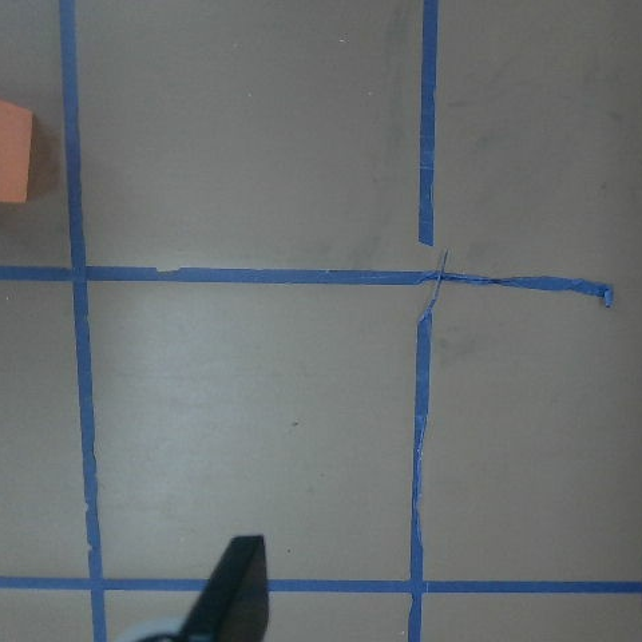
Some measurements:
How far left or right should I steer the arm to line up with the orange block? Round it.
Should be 27 cm left.

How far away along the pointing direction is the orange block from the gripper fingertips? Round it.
24 cm ahead.

